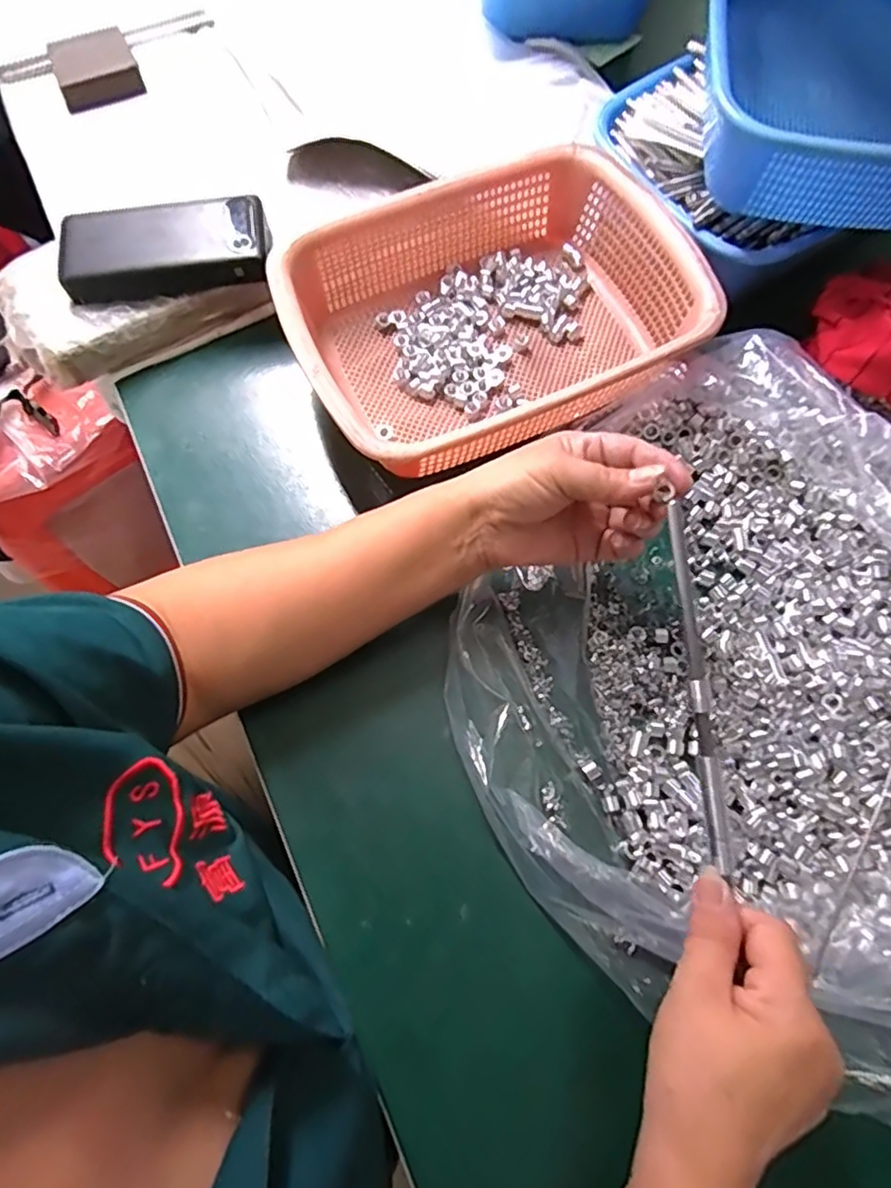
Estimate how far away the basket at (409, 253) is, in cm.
47.3
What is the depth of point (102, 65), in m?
0.599
